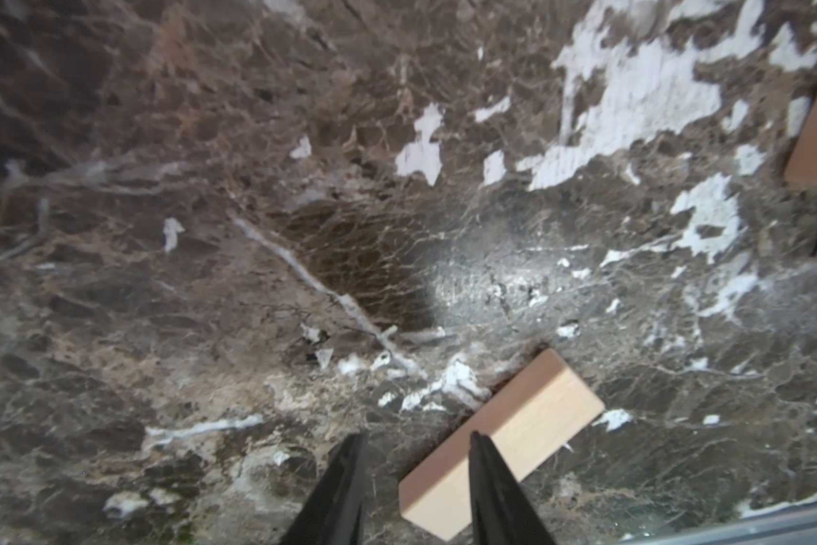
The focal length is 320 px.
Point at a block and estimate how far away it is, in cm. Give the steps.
Location: (545, 404)
Edges: (412, 522), (578, 376)
Span in pixels = √((578 − 412)² + (522 − 376)²) = 221 px
Real span ≈ 8.9 cm
Depth = focal length × real span ÷ span in pixels = 320 × 8.9 ÷ 221 = 12.9 cm
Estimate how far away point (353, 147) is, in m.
0.097
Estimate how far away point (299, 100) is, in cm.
9.1
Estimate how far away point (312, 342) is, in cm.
11.7
